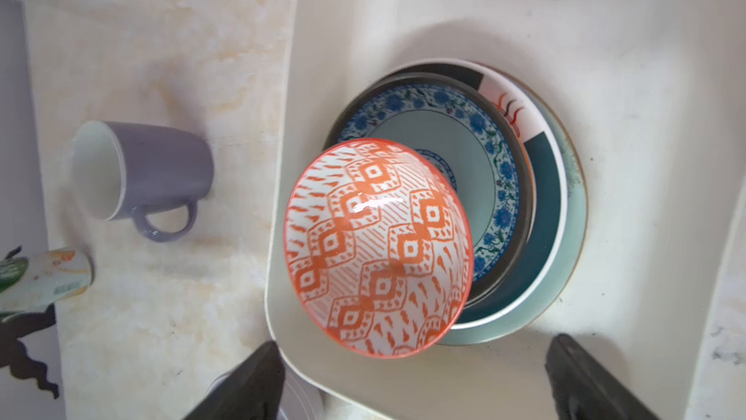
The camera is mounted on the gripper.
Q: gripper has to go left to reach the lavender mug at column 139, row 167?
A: yes
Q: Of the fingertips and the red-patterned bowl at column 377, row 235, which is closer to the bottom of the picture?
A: the fingertips
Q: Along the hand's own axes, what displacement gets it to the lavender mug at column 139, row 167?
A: 250 millimetres to the left, 33 millimetres down, 198 millimetres forward
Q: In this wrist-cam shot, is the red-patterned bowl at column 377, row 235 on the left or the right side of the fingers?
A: left
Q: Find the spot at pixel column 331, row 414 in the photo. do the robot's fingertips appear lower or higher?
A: higher
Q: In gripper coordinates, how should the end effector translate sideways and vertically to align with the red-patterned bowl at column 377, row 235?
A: 27 millimetres to the left, 48 millimetres down
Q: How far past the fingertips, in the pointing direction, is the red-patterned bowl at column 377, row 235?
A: 121 millimetres
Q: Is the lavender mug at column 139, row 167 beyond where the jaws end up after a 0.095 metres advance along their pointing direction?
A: yes
